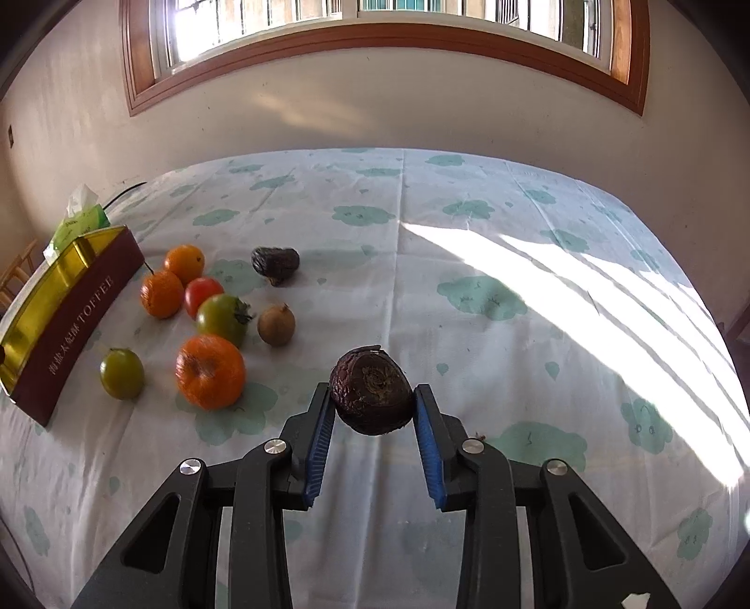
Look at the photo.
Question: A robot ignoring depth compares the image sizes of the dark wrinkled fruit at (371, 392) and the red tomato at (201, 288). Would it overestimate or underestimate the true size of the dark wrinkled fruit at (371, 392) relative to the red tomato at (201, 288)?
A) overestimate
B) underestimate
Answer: A) overestimate

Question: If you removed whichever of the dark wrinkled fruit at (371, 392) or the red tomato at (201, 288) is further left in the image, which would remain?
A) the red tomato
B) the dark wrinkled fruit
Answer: B) the dark wrinkled fruit

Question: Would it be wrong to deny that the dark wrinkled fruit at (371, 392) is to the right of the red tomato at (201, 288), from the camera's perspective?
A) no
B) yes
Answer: B) yes

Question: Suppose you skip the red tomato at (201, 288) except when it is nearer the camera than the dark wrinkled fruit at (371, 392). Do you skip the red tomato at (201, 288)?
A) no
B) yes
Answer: B) yes

